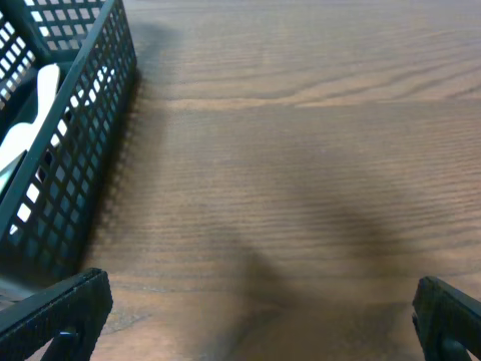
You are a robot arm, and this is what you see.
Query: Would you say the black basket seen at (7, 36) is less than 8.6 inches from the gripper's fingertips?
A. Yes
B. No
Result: B
